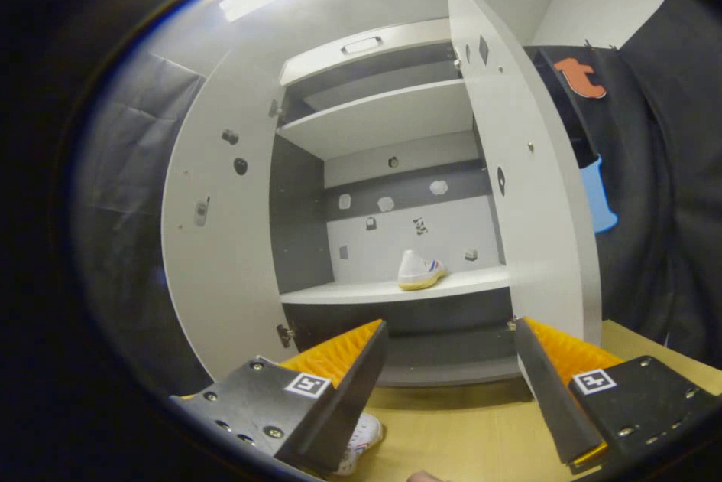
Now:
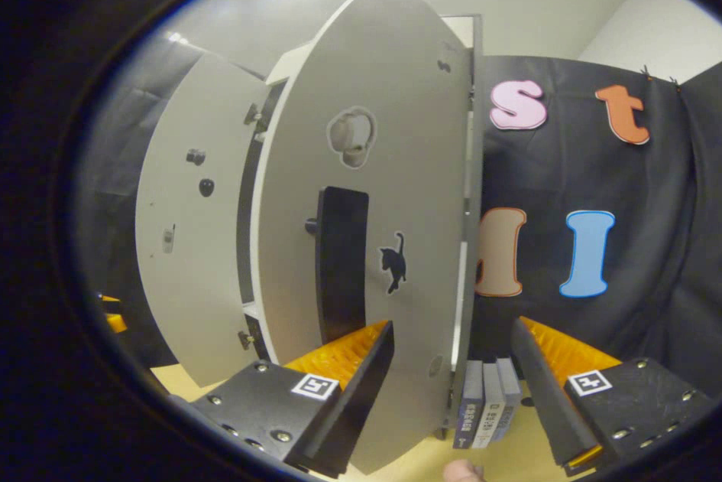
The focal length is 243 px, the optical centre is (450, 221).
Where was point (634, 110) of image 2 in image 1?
[587, 74]
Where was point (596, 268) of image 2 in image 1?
[602, 201]
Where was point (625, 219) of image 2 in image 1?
[610, 156]
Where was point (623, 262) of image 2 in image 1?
[622, 191]
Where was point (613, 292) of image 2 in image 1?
[624, 223]
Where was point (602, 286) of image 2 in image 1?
[613, 218]
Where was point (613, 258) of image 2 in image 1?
[613, 191]
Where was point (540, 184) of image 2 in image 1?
hidden
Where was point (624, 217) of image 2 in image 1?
[609, 155]
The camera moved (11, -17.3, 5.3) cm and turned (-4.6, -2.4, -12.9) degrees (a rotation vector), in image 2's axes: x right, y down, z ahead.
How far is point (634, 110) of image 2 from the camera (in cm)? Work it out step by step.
Same point in image 1: (587, 74)
Lens distortion: too large to triangulate
Estimated depth ≈ 60.2 cm
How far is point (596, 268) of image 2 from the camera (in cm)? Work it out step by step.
Same point in image 1: (602, 201)
Lens distortion: too large to triangulate
Estimated depth ≈ 65.5 cm
